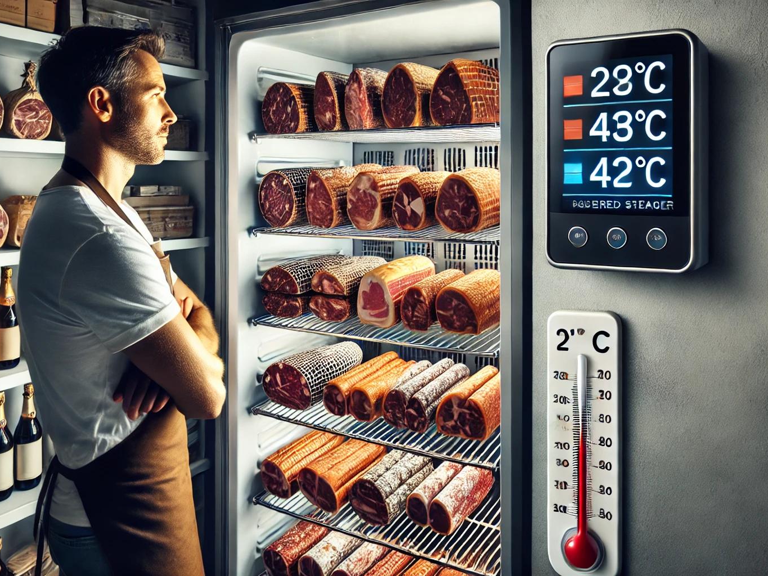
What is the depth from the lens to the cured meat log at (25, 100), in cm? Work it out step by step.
Edges: (28, 61), (30, 139)
Actual size parallel to the image plane ≈ 21.9 cm
Size in pixels = √((30 − 28)² + (139 − 61)²) = 78 px
Focal length ≈ 680 px
Distance from the camera = focal length × actual size ÷ size in pixels = 680 × 21.9 ÷ 78 = 190.9 cm
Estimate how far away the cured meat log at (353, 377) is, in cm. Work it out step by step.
Edges: (391, 351), (333, 414)
Actual size parallel to the image plane ≈ 26.3 cm
Size in pixels = √((391 − 333)² + (414 − 351)²) = 86 px
Distance from the camera = focal length × actual size ÷ size in pixels = 680 × 26.3 ÷ 86 = 208.0 cm
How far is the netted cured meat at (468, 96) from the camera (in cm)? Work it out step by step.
Edges: (430, 94), (499, 94)
Actual size parallel to the image plane ≈ 18.5 cm
Size in pixels = 499 − 430 = 69 px
Distance from the camera = focal length × actual size ÷ size in pixels = 680 × 18.5 ÷ 69 = 182.3 cm
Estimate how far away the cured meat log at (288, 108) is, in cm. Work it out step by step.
Edges: (261, 109), (313, 109)
Actual size parallel to the image plane ≈ 16.1 cm
Size in pixels = 313 − 261 = 52 px
Distance from the camera = focal length × actual size ÷ size in pixels = 680 × 16.1 ÷ 52 = 210.5 cm
